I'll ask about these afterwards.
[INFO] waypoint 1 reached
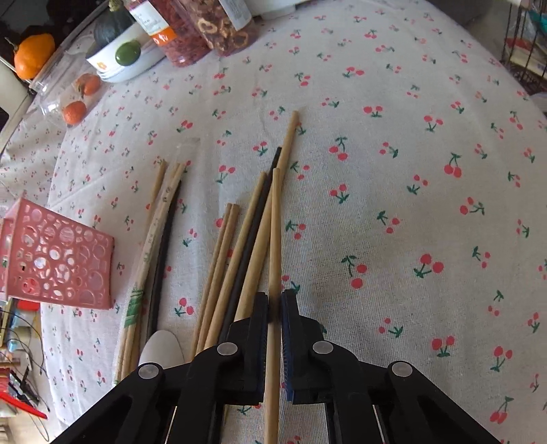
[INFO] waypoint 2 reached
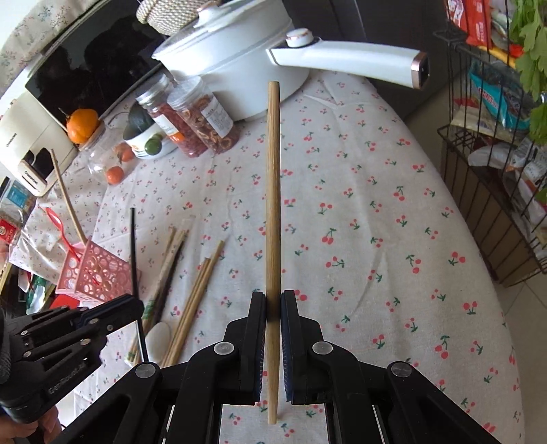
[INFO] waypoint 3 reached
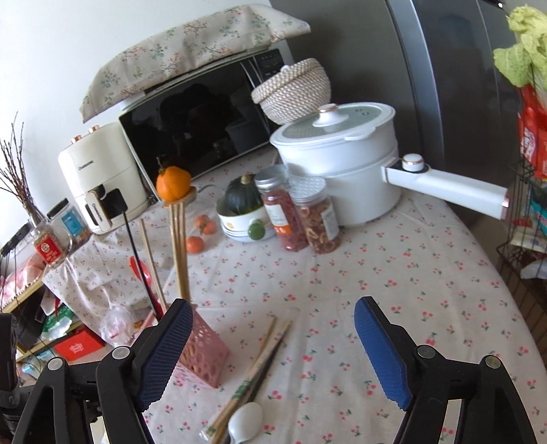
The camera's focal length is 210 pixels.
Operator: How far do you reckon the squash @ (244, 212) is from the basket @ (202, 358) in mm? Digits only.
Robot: 297
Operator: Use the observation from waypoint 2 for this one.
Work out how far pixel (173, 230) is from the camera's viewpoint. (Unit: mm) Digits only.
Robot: 338
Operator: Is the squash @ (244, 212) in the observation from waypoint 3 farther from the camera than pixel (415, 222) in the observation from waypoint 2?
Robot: Yes.
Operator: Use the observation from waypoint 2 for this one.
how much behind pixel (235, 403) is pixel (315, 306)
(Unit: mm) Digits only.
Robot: 151
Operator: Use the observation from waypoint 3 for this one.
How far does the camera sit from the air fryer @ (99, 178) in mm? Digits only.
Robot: 569
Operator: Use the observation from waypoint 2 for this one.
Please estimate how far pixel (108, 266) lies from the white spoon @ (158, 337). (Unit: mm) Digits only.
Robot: 114
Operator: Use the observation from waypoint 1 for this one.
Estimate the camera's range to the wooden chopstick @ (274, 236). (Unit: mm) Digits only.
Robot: 141
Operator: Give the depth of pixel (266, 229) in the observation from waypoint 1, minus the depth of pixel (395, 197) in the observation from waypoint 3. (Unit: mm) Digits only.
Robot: -276
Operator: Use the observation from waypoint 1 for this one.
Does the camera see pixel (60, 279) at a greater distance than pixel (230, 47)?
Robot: No.
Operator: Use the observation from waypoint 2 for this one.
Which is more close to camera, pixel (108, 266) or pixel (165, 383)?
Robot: pixel (165, 383)
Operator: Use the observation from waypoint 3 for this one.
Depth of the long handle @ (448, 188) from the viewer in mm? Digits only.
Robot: 288
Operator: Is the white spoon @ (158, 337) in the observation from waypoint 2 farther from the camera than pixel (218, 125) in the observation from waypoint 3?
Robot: No.
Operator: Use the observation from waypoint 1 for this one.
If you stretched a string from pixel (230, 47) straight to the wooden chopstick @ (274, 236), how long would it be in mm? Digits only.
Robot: 210
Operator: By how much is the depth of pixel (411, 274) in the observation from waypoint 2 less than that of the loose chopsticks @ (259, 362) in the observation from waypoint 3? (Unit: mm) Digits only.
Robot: 97
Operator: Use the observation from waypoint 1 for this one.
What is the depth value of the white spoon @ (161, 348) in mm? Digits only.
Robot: 143
